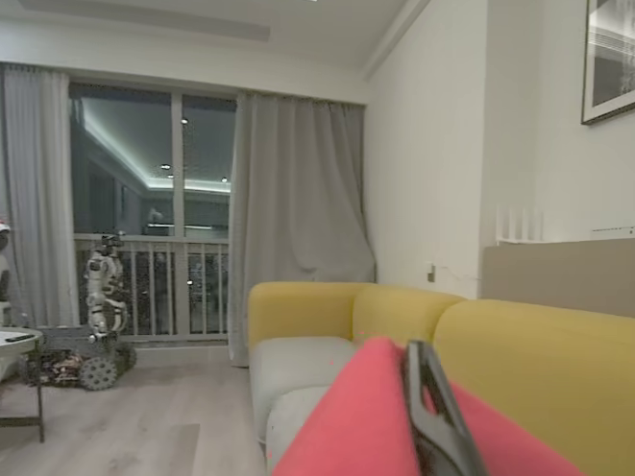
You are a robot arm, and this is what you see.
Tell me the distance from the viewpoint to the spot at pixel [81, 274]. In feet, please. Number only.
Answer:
12.0
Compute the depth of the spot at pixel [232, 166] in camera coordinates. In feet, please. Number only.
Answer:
13.4
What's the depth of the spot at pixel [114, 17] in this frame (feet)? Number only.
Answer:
11.7
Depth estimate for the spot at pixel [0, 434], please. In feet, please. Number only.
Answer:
7.6
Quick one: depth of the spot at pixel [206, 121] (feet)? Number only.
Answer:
13.4
